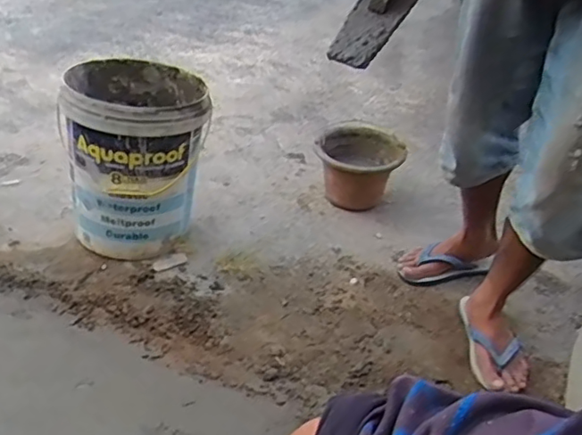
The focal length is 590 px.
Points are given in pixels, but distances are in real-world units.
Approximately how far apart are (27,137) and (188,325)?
3.202 feet

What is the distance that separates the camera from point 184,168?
1292 mm

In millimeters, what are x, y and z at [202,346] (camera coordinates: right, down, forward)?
(-175, 254, 1170)

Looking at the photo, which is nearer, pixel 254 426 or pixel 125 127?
pixel 254 426

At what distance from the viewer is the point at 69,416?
100.6 centimetres

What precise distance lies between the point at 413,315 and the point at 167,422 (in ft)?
1.939

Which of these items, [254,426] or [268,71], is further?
[268,71]

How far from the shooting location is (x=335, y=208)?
1.699 metres

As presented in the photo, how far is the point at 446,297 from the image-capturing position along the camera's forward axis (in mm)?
1400

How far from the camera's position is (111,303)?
124.4 cm

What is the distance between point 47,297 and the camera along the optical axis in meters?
1.250

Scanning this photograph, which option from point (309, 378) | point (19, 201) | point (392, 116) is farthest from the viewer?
point (392, 116)

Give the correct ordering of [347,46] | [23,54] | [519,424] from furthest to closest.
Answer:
[23,54] > [347,46] > [519,424]

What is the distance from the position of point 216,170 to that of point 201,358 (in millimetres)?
773

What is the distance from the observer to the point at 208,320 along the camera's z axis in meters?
1.222

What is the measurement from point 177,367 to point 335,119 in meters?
1.237

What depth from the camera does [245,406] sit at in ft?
3.525

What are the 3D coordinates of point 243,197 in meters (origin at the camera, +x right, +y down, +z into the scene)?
(-0.137, -0.058, 1.703)

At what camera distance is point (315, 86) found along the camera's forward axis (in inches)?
96.89

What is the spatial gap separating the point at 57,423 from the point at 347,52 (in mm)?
791

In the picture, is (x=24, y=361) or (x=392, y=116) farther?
(x=392, y=116)

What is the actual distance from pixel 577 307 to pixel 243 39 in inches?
79.83

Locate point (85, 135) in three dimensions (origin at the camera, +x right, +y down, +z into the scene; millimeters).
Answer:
(-416, -167, 1201)
